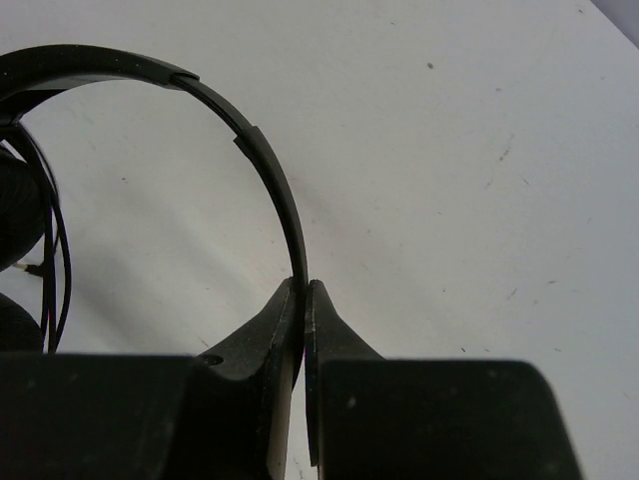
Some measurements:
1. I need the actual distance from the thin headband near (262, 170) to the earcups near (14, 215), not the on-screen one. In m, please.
Around 0.103 meters, point to point.
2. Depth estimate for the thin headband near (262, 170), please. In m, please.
The thin headband near (262, 170) sits about 0.121 meters away.
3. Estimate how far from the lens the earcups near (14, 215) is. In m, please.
I'd say 0.148 meters.
